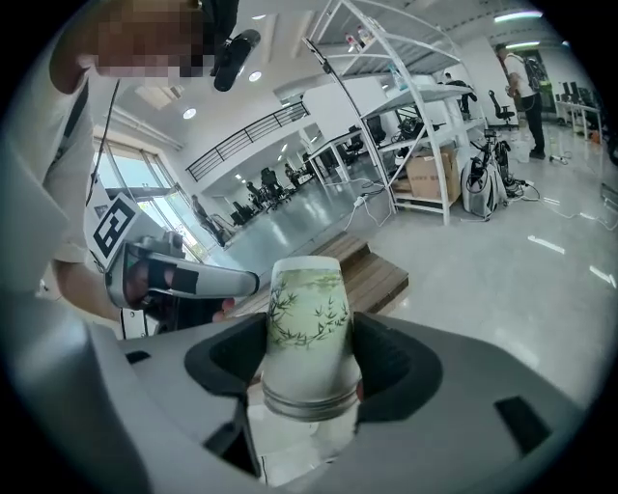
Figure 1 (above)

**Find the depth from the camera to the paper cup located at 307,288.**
It's about 0.09 meters away.

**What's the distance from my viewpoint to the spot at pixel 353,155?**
Looks like 4.52 meters.

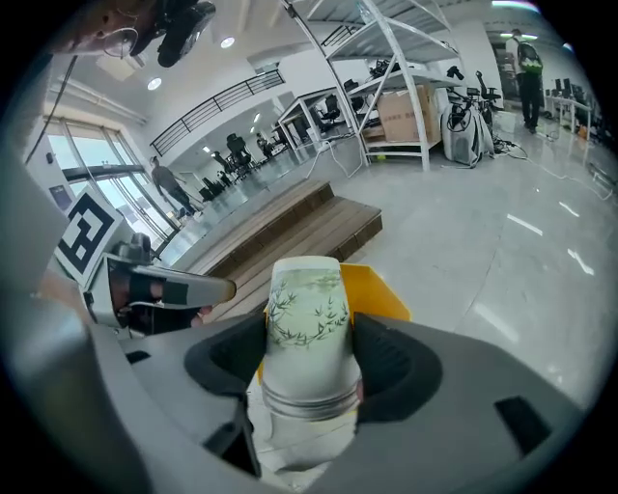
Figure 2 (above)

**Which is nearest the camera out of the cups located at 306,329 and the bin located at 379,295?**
The closer one is the cups.

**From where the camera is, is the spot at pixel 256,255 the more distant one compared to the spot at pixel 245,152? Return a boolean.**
false

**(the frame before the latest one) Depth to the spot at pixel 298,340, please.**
0.08 meters, roughly.

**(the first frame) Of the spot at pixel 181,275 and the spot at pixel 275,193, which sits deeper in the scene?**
It's the spot at pixel 275,193.

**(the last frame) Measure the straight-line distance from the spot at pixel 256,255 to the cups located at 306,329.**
Roughly 0.74 meters in a straight line.

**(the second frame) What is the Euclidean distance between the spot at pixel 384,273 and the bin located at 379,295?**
Approximately 0.32 meters.

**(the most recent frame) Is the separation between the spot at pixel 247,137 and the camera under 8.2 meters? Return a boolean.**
true

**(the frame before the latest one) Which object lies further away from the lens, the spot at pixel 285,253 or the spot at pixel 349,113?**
That's the spot at pixel 349,113.

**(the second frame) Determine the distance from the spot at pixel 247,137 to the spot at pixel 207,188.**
They're about 2.73 meters apart.

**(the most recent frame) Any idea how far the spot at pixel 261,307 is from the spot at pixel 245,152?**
Somewhere around 4.00 meters.

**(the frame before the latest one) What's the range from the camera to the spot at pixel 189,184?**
About 4.63 meters from the camera.

